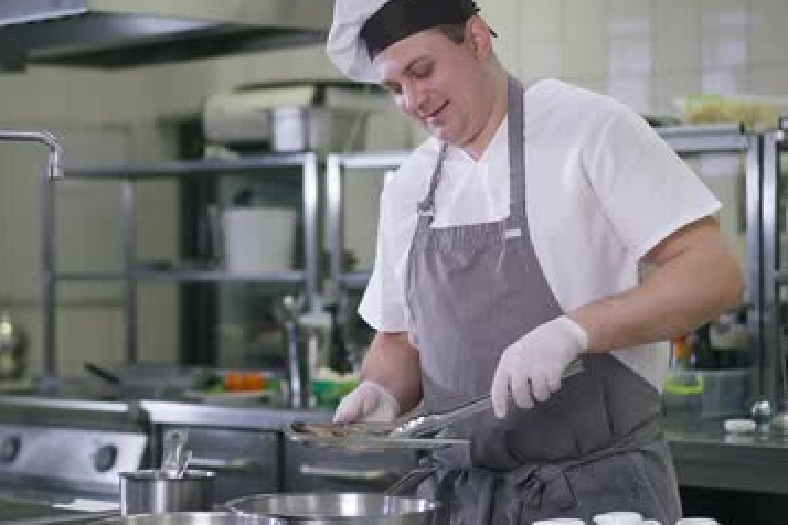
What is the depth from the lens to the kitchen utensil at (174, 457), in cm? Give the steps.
Opposite edges: (181, 430), (174, 478)
Real size across the view ~ 7.2 cm
Size in the image = sqrt((181 - 174)**2 + (478 - 430)**2) = 49 px
Focal length ~ 1850 px
Distance from the camera = focal length * real size / size in the image = 1850 * 7.2 / 49 = 271.8 cm
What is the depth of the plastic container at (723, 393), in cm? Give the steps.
Opposite edges: (700, 395), (750, 395)
Real size across the view ~ 13.5 cm
Size in the image = 750 - 700 = 50 px
Distance from the camera = focal length * real size / size in the image = 1850 * 13.5 / 50 = 499.5 cm
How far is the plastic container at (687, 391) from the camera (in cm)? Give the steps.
Opposite edges: (684, 369), (684, 412)
Real size across the view ~ 11.8 cm
Size in the image = 412 - 369 = 43 px
Distance from the camera = focal length * real size / size in the image = 1850 * 11.8 / 43 = 507.7 cm
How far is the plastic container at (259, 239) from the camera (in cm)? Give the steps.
Opposite edges: (222, 239), (295, 239)
Real size across the view ~ 24.5 cm
Size in the image = 295 - 222 = 73 px
Distance from the camera = focal length * real size / size in the image = 1850 * 24.5 / 73 = 620.9 cm
